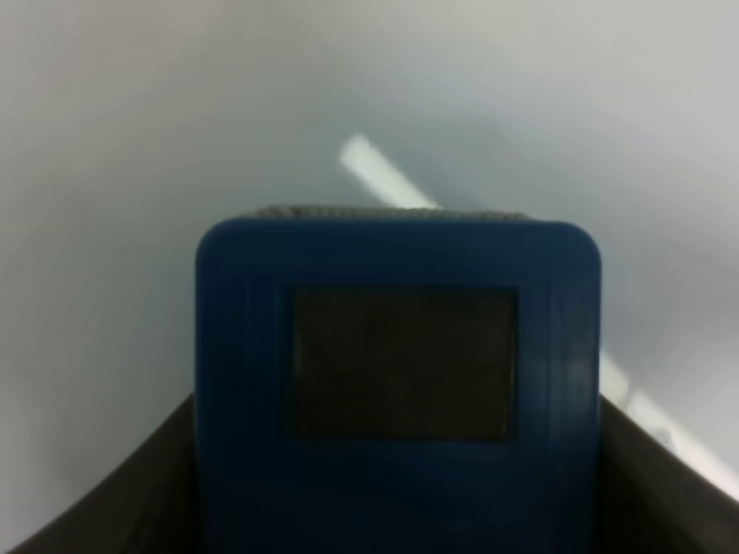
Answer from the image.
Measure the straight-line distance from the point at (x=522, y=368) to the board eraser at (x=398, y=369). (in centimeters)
1.6 centimeters
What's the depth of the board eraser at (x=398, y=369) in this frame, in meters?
0.093 meters
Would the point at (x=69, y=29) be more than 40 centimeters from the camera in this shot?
no
